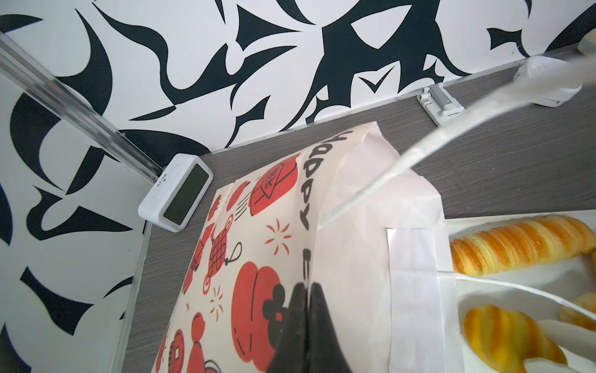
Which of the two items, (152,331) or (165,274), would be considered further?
(165,274)

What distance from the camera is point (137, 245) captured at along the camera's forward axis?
46.3 cm

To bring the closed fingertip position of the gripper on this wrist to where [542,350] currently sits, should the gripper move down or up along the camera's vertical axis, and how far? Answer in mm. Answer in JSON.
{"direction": "down", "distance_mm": 111}

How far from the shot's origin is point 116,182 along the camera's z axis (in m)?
0.45

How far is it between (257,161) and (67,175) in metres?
0.33

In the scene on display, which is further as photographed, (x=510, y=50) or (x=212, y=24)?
(x=510, y=50)

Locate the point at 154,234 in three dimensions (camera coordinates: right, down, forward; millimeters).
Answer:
(-305, 106, 417)

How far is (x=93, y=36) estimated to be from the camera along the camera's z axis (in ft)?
1.07

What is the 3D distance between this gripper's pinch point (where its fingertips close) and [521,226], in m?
0.36

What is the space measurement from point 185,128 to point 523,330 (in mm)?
629

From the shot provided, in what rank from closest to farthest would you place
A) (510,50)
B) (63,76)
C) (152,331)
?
(152,331) → (63,76) → (510,50)

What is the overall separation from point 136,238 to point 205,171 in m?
0.22

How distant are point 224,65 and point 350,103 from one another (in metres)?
0.30

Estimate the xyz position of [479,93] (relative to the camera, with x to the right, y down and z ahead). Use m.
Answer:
(0.392, -0.180, 0.469)

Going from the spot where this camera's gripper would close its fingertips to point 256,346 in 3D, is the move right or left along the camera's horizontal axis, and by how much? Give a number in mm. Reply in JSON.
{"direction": "left", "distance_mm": 22}

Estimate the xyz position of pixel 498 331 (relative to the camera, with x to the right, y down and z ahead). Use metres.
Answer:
(0.210, 0.156, 0.225)

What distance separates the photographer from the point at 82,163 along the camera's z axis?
39.3 centimetres

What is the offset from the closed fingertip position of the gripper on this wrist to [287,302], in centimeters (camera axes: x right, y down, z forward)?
(-0.7, 0.1, -0.1)

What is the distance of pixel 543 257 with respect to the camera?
0.27 metres

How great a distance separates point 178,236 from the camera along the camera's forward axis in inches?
16.03

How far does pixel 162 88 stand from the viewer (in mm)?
406

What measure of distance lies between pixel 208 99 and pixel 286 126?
7.33 inches

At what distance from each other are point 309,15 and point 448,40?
0.32 meters

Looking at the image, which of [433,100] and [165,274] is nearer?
[165,274]

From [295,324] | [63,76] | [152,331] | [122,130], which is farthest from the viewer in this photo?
[122,130]

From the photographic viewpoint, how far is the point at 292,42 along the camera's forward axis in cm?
39.6

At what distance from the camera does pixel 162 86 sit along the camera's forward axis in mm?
403
